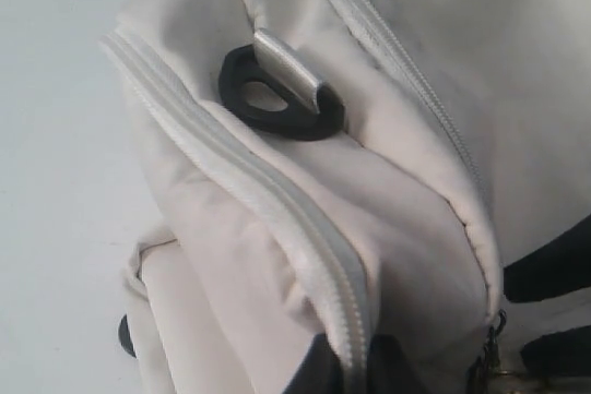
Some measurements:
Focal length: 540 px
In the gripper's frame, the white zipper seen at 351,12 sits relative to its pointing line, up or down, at 77 mm up.
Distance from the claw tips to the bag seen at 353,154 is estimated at 62 mm.
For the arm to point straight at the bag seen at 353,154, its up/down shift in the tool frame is 39 mm up.
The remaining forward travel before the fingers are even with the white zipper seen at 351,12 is 102 mm.
